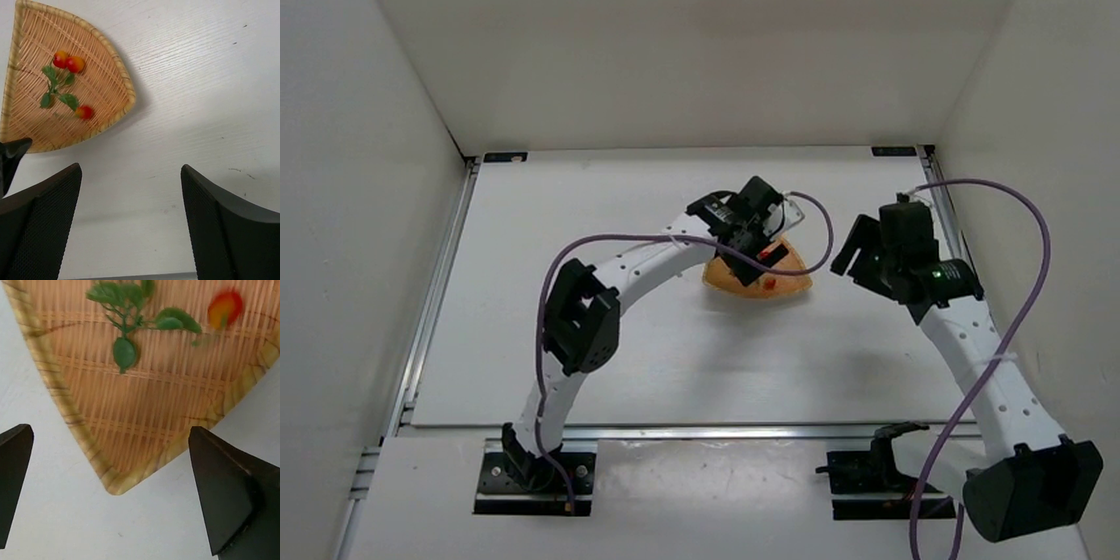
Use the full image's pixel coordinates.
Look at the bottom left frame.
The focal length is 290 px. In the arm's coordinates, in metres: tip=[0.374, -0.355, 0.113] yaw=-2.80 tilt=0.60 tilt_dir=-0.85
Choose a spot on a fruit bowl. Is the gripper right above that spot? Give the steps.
Fruit bowl: pixel (30, 330)
Where the gripper would land: (139, 387)
Error right in the image ≈ -0.081 m
Error up in the image ≈ 0.044 m
Image right, in the arm's axes = (cos(yaw), sin(yaw)) = (cos(-2.80), sin(-2.80)) = (-0.942, -0.335)
Image up, in the arm's axes = (-sin(yaw), cos(yaw)) = (0.335, -0.942)
Move = error right × image right + error up × image up = -0.081 × (-0.942, -0.335) + 0.044 × (0.335, -0.942) = (0.091, -0.014) m
Goal = tip + move = (0.374, -0.355) + (0.091, -0.014) = (0.465, -0.369) m
Length of the move = √(0.091² + (-0.014)²) = 0.092 m
Lined up (within 0.02 m)? 0.092 ≥ 0.02, so no
